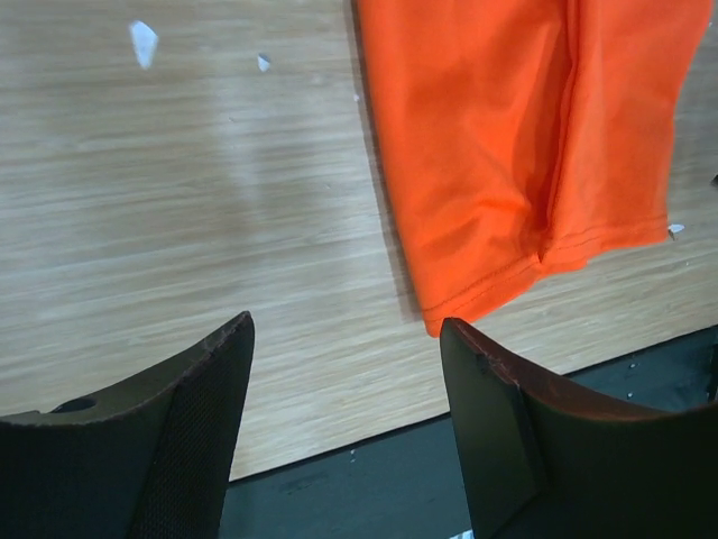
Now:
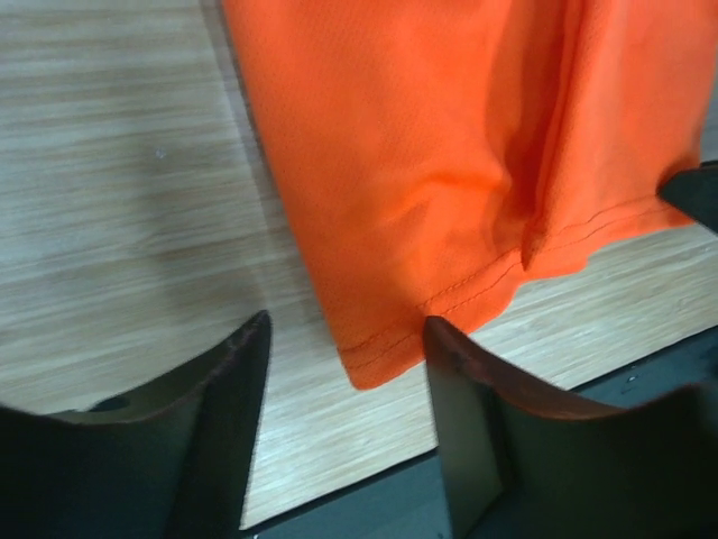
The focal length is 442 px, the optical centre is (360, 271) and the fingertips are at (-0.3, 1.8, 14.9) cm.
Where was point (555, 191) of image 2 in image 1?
[558, 211]
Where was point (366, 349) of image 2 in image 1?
[440, 309]
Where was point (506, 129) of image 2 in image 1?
[526, 174]
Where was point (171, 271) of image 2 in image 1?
[326, 255]
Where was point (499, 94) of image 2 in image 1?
[522, 152]
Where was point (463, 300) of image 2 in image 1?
[501, 281]
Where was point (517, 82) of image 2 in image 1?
[533, 145]
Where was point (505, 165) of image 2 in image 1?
[526, 196]
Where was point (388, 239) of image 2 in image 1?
[454, 240]
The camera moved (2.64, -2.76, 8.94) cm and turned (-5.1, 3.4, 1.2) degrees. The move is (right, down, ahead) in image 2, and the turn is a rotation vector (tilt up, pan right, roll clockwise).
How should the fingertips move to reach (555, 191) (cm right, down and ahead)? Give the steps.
In image 1: (558, 211)
Lens distortion: small, but the parallax is too slight for a reliable depth
Estimated depth ≈ 14.2 cm
Right of the camera = (x - centre x) * depth / focal length = (555 - 360) * 14.2 / 442 = 6.3 cm
Down from the camera = (y - centre y) * depth / focal length = (191 - 271) * 14.2 / 442 = -2.6 cm
Offset = (right, down, depth) - fingertips = (6.3, -2.6, 14.2) - (-0.3, 1.8, 14.9) = (6.6, -4.4, -0.7) cm
Between the fingers? no
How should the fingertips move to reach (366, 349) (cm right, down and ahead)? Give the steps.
In image 1: (440, 309)
Lens distortion: small
With the camera's turn undone = (440, 309) rotated by (5.1, -3.4, -1.2) degrees = (413, 268)
Shift in y = 268 - 349 = -81 px
Pixels from centre = 268 - 271 = -3 px
Depth = (focal length * move down - pixels from centre * move ahead) / shift = (442 * (-2.76) - (-3) * 8.94) / (-81) = (-1219.92 - (-26.82)) / (-81) = -1193.1 / (-81) = 14.7 cm
Right of the camera = (x - centre x) * depth / focal length = (366 - 360) * 14.7 / 442 = 0.2 cm
Down from the camera = (y - centre y) * depth / focal length = (349 - 271) * 14.7 / 442 = 2.6 cm
Offset = (right, down, depth) - fingertips = (0.2, 2.6, 14.7) - (-0.3, 1.8, 14.9) = (0.5, 0.8, -0.2) cm
Between the fingers? yes
